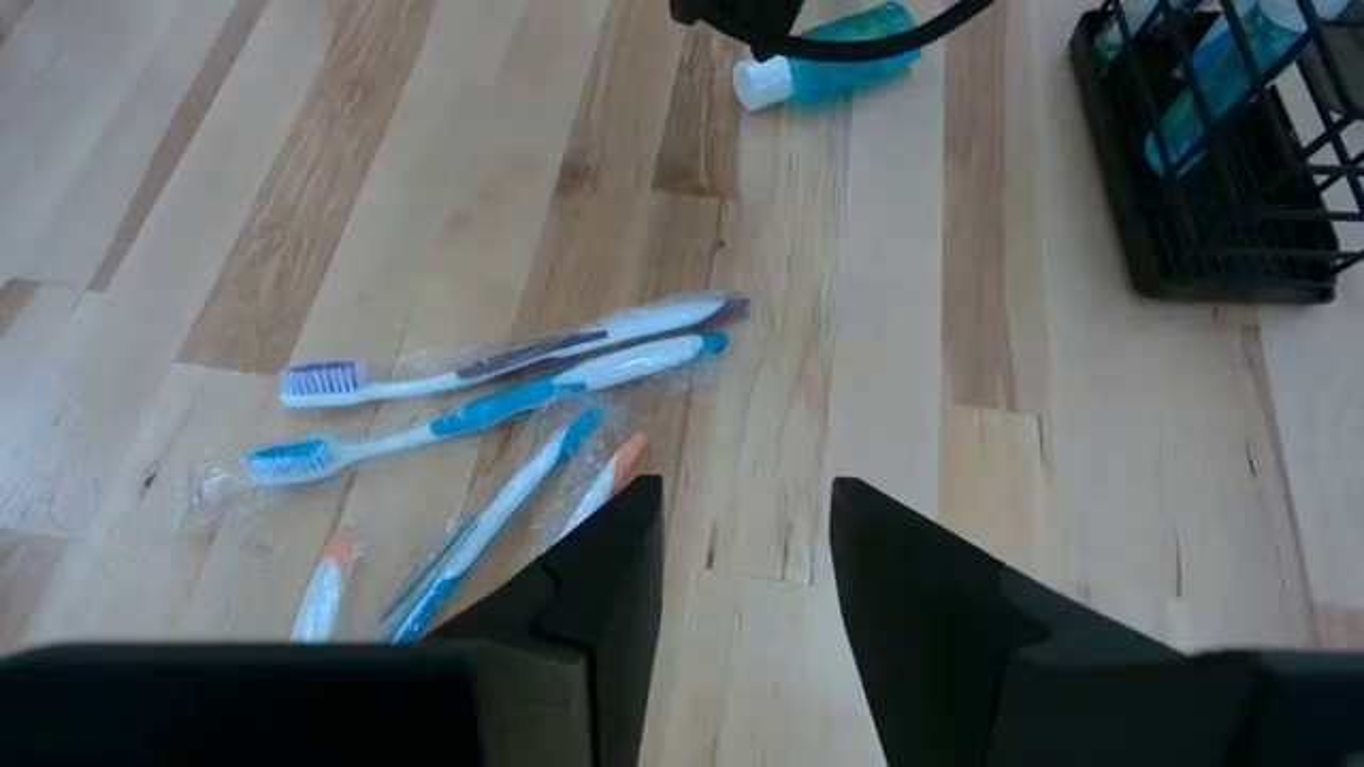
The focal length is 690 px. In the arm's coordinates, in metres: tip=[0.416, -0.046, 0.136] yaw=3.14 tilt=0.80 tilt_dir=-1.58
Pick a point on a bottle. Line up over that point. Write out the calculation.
Bottle: pixel (774, 82)
Going straight down, the gripper lands at: (706, 615)
Offset right in the picture ≈ 0.033 m
Offset up in the picture ≈ 0.234 m
Picture right, in the arm's axes = (cos(yaw), sin(yaw)) = (cos(3.14), sin(3.14)) = (-1.000, 0.002)
Picture up, in the arm's axes = (-sin(yaw), cos(yaw)) = (-0.002, -1.000)
Move = offset right * picture right + offset up * picture up = 0.033 * (-1.000, 0.002) + 0.234 * (-0.002, -1.000) = (-0.033, -0.234) m
New position = tip + move = (0.416, -0.046) + (-0.033, -0.234) = (0.383, -0.280) m
Distance to move = sqrt((-0.033)^2 + (-0.234)^2) = 0.236 m
Lined up before the move (within 0.02 m)? 0.236 >= 0.02, so no
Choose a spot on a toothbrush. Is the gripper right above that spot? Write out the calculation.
Toothbrush: pixel (301, 461)
Going straight down, the gripper lands at: (706, 615)
Offset right in the picture ≈ -0.147 m
Offset up in the picture ≈ 0.051 m
Picture right, in the arm's axes = (cos(yaw), sin(yaw)) = (cos(3.14), sin(3.14)) = (-1.000, 0.002)
Picture up, in the arm's axes = (-sin(yaw), cos(yaw)) = (-0.002, -1.000)
Move = offset right * picture right + offset up * picture up = -0.147 * (-1.000, 0.002) + 0.051 * (-0.002, -1.000) = (0.147, -0.051) m
New position = tip + move = (0.416, -0.046) + (0.147, -0.051) = (0.563, -0.097) m
Distance to move = sqrt(0.147^2 + (-0.051)^2) = 0.156 m
Lined up (within 0.02 m)? 0.156 >= 0.02, so no
